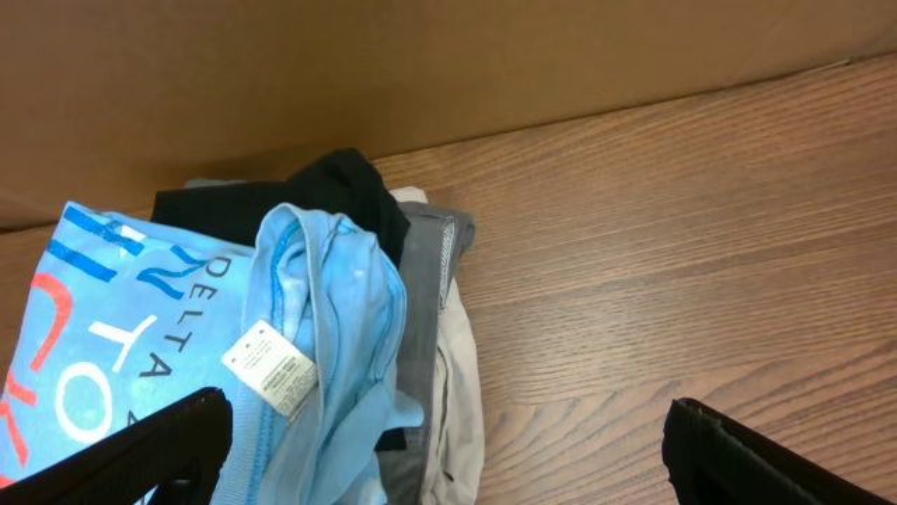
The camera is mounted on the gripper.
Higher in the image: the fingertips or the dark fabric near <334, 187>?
the dark fabric near <334, 187>
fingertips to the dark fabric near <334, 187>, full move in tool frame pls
7.7 centimetres to the left, 2.2 centimetres down, 22.1 centimetres forward
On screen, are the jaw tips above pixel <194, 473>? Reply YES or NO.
YES
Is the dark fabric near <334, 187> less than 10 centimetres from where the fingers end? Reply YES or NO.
NO
